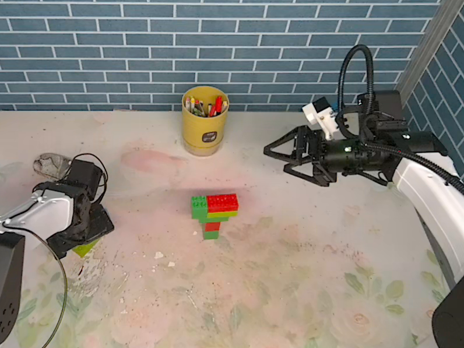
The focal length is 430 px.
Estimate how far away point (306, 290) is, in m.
0.912
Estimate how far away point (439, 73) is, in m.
1.063
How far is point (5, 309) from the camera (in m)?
0.494
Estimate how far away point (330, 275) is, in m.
0.931
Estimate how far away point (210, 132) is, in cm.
105.5
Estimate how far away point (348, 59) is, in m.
0.746
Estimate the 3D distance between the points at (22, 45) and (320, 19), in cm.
74.7
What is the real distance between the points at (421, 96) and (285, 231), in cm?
54.2
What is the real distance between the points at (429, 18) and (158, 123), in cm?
72.9
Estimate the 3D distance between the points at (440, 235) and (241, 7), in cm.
67.8
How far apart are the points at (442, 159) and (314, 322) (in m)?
0.448
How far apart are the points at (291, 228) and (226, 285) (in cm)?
21.4
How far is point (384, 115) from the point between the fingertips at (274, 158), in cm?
21.0
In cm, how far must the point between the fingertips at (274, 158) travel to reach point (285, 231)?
26.2
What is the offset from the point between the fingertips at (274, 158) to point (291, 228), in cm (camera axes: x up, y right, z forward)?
-16.7, 8.8, 19.5
